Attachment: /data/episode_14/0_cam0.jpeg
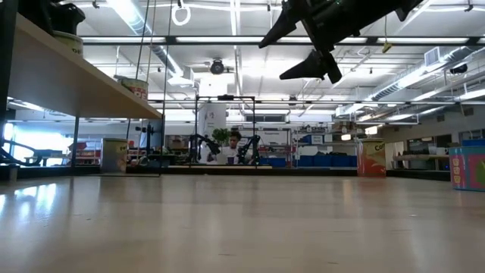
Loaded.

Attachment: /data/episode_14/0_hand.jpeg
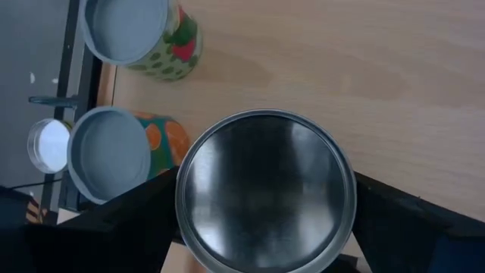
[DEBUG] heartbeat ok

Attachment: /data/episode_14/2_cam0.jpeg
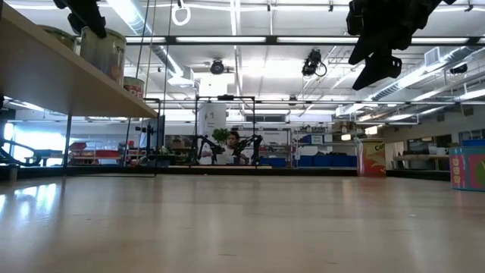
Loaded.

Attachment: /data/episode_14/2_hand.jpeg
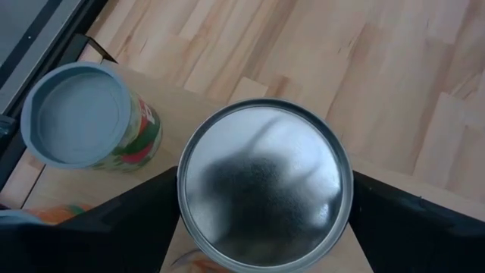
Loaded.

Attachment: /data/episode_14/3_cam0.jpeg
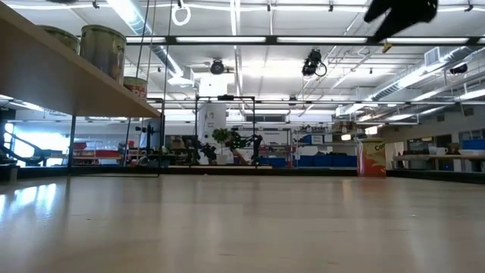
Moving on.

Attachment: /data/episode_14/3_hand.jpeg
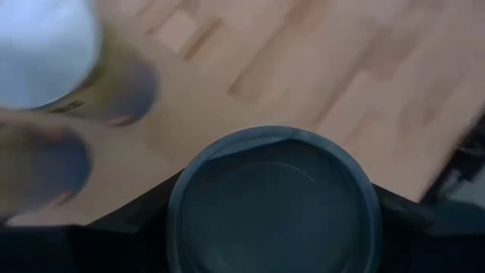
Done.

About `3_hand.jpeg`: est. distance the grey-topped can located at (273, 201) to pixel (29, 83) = 124 mm
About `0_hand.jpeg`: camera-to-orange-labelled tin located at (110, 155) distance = 160 mm
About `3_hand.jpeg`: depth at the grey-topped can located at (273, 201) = 94 mm
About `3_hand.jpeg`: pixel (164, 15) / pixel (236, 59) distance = 123 mm
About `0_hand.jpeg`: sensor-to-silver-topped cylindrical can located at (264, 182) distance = 89 mm
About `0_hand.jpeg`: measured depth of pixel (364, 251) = 89 mm
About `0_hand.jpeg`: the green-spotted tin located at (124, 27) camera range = 157 mm
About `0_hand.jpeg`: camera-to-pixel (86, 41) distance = 161 mm
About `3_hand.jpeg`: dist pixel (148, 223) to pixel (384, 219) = 65 mm
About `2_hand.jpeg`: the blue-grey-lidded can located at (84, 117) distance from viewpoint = 144 mm
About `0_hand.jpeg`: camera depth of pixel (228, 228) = 88 mm
